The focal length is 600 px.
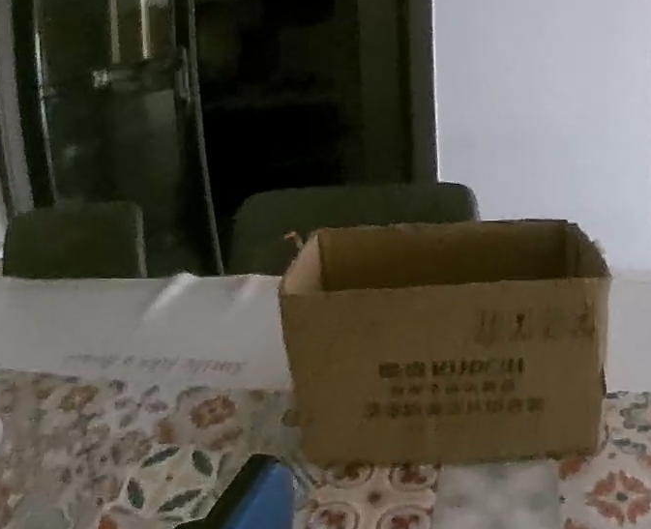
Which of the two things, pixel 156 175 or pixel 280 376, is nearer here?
pixel 280 376

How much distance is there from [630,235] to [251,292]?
43.73 inches

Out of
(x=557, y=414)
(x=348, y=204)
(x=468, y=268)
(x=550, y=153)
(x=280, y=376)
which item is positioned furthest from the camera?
(x=550, y=153)

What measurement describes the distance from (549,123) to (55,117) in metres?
1.647

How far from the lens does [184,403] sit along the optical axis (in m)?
0.589

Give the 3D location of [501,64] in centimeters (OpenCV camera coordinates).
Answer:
(41.6, -50.5, 138.3)

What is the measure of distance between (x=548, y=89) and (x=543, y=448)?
3.881 ft

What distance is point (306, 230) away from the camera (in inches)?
35.05

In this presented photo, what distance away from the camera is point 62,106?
1.922 m

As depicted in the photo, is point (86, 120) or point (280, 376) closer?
point (280, 376)

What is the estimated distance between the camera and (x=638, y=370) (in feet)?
1.677

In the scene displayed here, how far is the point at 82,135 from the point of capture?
1942 millimetres

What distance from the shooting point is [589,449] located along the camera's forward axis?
0.412 meters

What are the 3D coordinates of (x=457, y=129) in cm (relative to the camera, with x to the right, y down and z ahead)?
(32.5, -34.8, 147.3)

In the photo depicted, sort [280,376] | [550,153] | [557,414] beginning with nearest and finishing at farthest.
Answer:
[557,414]
[280,376]
[550,153]

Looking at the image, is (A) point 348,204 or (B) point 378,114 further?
(B) point 378,114

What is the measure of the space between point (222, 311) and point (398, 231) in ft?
1.112

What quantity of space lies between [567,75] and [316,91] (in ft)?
2.435

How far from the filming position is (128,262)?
3.229ft

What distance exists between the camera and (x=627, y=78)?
1.307 metres

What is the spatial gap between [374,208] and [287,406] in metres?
0.392

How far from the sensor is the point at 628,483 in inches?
14.86

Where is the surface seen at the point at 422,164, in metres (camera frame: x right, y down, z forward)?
(0.247, -0.260, 1.531)
